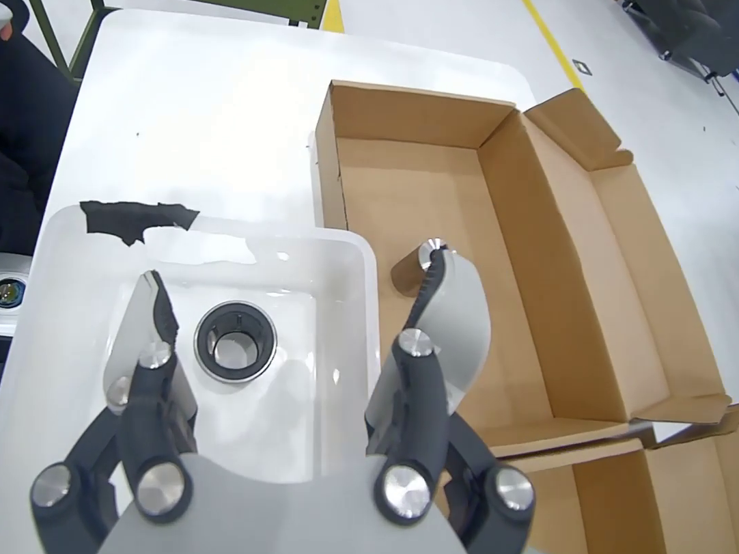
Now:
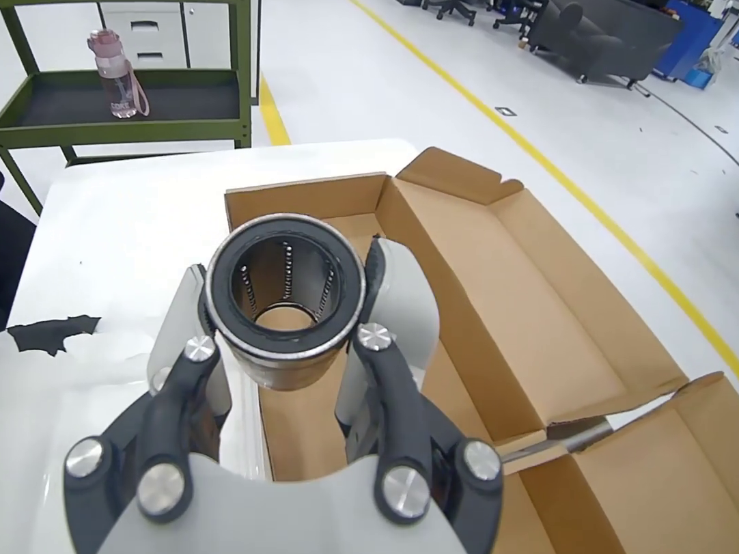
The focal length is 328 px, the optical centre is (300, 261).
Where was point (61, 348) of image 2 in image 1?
[139, 238]
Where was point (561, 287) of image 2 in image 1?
[640, 279]
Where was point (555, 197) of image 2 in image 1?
hidden
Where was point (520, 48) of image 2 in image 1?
out of view
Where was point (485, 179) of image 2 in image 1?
[604, 141]
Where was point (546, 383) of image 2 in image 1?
[633, 377]
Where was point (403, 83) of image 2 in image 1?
[483, 2]
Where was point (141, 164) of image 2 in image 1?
[211, 24]
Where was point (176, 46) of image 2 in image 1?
out of view
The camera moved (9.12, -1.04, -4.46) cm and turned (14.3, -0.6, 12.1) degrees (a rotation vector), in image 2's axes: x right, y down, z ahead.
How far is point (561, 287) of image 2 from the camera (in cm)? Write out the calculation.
Match in image 1: (640, 279)
Lens distortion: too large to triangulate
Depth ≈ 40.1 cm
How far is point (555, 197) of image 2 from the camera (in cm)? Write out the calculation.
Match in image 1: hidden, so can't triangulate
Depth ≈ 143.5 cm
